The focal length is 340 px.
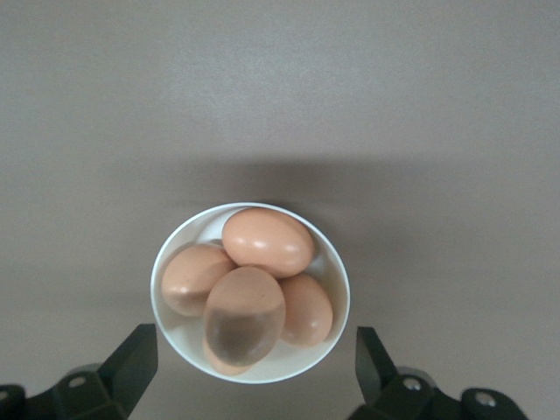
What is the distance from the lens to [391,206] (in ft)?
0.757

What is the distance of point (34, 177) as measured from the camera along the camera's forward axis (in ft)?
0.772

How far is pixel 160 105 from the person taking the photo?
0.220 meters

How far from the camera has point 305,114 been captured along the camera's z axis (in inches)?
8.59

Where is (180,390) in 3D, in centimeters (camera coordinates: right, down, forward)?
(-8.3, 14.7, 27.5)

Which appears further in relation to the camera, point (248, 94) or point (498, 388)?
point (498, 388)

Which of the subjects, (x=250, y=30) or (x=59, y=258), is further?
(x=59, y=258)

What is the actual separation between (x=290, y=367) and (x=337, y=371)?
6.9cm

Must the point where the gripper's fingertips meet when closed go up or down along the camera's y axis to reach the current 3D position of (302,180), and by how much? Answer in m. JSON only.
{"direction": "up", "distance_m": 0.080}

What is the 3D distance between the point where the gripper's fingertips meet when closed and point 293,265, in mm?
52

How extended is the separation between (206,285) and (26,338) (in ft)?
0.605

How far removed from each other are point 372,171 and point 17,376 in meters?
0.326

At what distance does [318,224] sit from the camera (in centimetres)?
23.6

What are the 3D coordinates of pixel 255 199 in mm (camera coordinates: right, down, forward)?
(-19, -8, 233)

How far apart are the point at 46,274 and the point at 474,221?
1.029 ft

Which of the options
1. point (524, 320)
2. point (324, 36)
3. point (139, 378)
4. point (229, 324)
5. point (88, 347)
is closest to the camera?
point (139, 378)

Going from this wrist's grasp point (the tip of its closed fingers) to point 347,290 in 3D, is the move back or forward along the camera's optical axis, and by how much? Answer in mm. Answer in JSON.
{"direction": "forward", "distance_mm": 32}

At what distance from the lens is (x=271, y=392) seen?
27.2 centimetres

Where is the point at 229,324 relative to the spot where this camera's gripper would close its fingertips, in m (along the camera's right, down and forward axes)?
(-0.016, -0.003, 0.007)

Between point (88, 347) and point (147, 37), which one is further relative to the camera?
point (88, 347)

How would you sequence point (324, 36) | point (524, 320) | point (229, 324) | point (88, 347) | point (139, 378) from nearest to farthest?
point (139, 378) < point (229, 324) < point (324, 36) < point (524, 320) < point (88, 347)

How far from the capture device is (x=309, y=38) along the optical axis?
0.679ft

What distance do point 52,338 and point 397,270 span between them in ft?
0.897

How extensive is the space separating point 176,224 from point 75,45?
0.130 meters

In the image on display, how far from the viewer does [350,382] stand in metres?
0.267

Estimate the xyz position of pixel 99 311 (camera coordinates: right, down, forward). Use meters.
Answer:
(-0.141, 0.077, 0.259)

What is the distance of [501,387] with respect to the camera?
0.262 meters
